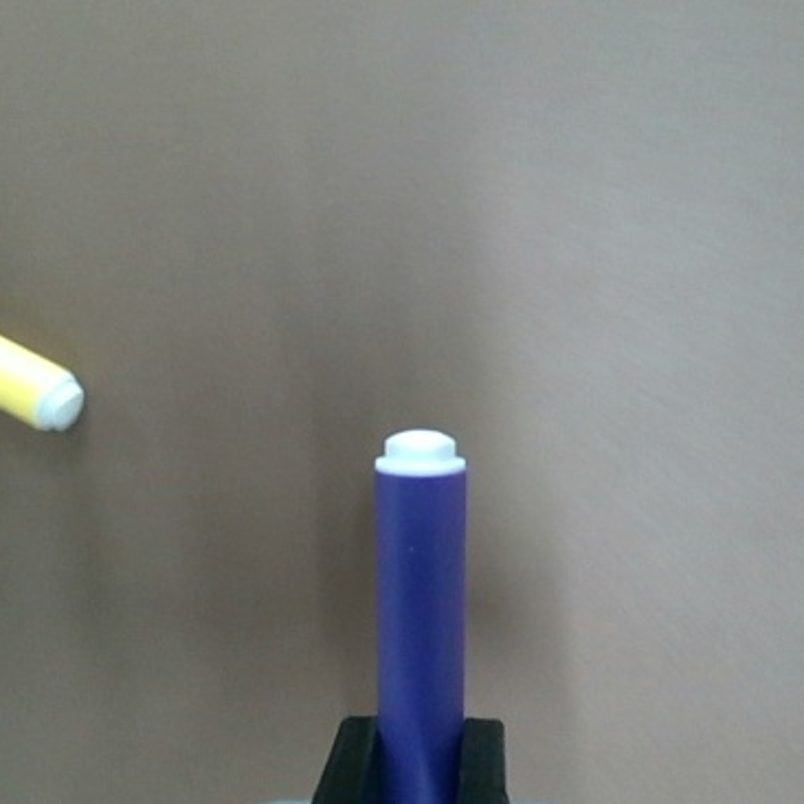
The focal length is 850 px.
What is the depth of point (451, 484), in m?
0.14
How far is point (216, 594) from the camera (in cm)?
22.1
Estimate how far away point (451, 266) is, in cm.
21.1
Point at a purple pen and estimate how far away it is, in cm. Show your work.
Position in the image: (418, 475)
Edges: (378, 699), (462, 699)
Apparent size = 462 - 378 = 84 px
Actual size ≈ 1.5 cm
Depth = focal length · actual size / apparent size = 850 · 1.5 / 84 = 15.2 cm
